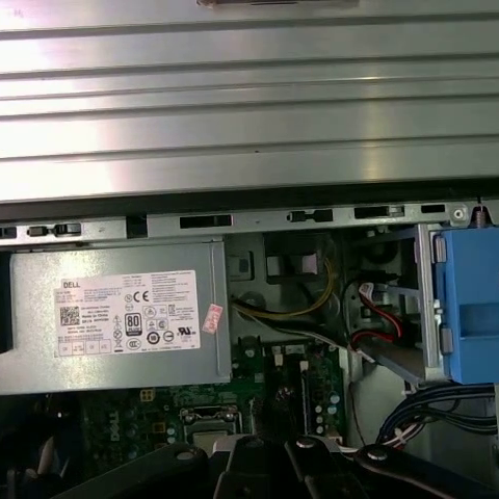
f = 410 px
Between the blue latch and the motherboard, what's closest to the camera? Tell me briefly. The blue latch is the nearer one.
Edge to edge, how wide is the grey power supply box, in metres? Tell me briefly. Best guess: 0.075 m.
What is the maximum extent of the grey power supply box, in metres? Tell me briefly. 0.116 m.
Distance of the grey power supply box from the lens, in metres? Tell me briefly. 0.222 m.
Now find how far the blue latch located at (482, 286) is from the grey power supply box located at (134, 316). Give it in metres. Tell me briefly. It comes to 0.185 m.
